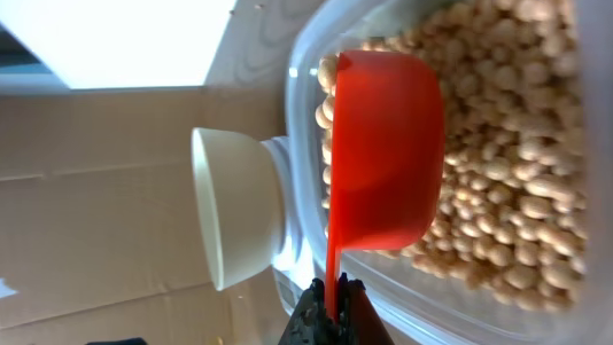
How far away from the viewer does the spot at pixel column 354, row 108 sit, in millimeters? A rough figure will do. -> approximately 93 mm
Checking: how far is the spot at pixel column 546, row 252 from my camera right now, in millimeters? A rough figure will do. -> approximately 94 mm
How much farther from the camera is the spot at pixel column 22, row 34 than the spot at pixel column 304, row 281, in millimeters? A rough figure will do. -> approximately 319 mm
